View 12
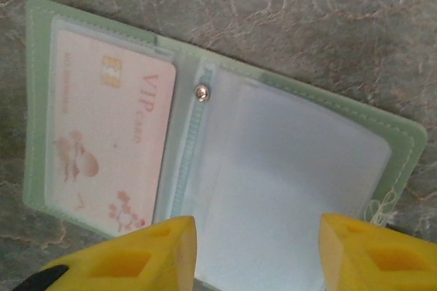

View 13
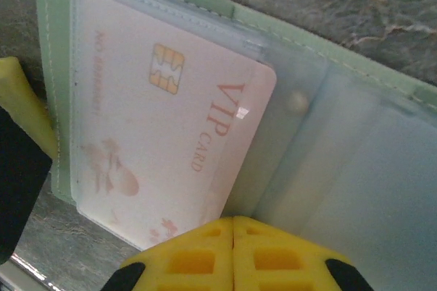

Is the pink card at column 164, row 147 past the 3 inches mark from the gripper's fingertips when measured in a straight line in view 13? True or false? False.
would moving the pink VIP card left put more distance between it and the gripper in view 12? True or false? True.
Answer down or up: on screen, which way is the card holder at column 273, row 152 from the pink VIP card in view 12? down
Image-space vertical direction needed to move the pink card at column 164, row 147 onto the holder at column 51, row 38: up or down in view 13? up
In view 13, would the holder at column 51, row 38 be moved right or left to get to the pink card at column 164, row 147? right
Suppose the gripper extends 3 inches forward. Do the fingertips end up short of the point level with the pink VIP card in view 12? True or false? False.
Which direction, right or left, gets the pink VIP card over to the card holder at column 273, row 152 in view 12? right
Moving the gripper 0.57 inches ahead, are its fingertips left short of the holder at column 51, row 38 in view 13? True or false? True.
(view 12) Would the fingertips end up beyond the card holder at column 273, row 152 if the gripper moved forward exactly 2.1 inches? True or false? True.
